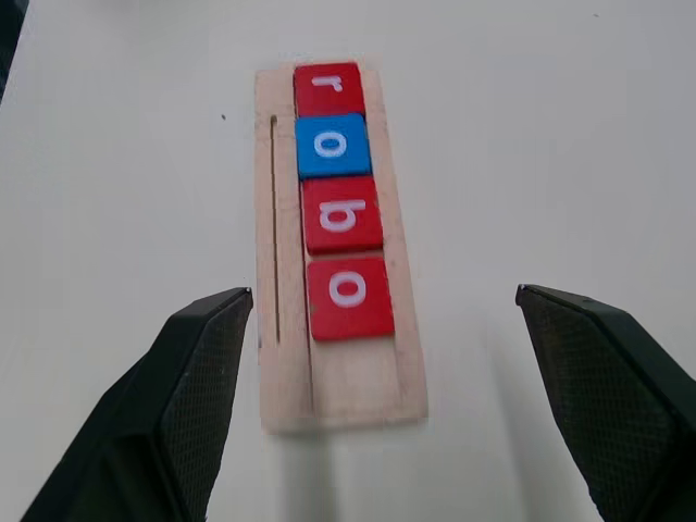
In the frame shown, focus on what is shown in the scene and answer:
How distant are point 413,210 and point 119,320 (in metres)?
0.120

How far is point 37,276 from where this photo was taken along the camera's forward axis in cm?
16.7

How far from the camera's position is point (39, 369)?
15.2 centimetres

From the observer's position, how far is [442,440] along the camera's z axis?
140 millimetres

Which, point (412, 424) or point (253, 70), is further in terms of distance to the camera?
point (253, 70)

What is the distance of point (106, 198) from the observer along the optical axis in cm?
18.0

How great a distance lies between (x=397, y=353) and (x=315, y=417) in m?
0.034

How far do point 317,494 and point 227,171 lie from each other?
12.8 centimetres

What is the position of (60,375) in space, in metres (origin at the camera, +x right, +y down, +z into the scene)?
(-0.101, 0.041, 0.151)

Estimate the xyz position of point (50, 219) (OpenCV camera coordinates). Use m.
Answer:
(-0.121, -0.017, 0.176)

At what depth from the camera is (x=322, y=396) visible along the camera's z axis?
141mm

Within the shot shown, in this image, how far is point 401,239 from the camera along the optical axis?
0.544 feet

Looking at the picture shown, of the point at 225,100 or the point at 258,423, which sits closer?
the point at 258,423

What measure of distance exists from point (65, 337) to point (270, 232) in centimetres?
8.5

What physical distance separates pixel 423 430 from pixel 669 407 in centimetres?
9.2

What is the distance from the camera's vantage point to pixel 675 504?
59 mm

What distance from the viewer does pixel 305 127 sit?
0.171 metres

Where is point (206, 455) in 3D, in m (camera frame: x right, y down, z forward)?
(-0.023, 0.033, 0.072)

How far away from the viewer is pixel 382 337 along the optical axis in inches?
5.69

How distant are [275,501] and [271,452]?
1.5 centimetres

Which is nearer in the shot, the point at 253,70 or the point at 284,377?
the point at 284,377
